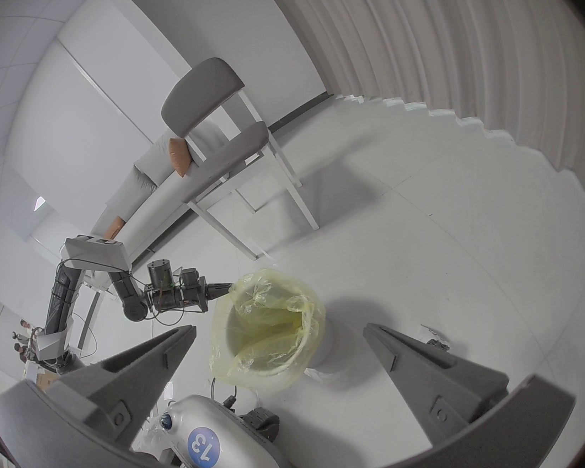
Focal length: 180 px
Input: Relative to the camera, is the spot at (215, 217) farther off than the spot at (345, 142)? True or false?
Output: True.
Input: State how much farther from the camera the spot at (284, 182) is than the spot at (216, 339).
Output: 23.4 centimeters.
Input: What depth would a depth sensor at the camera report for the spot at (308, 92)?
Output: 185.2 centimeters.
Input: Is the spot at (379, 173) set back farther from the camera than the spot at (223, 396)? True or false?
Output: True.
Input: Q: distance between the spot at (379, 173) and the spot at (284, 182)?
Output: 48.7 centimeters.
